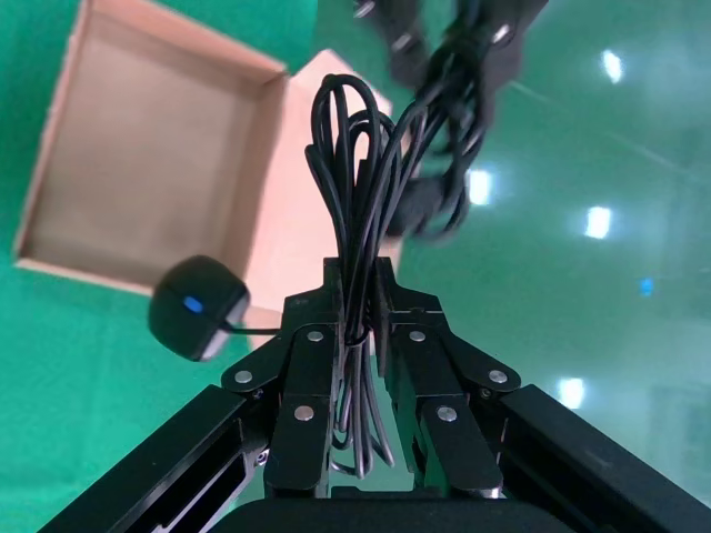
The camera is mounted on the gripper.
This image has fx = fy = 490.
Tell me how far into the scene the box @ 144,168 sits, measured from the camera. 44.2 centimeters
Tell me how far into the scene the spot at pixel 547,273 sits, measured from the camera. 78.9 centimeters
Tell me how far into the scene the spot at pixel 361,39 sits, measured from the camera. 57.8 centimeters
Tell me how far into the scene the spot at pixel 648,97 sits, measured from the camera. 97.9 centimeters
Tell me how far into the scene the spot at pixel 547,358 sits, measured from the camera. 80.1 centimeters
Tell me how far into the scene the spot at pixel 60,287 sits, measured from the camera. 40.7 centimeters
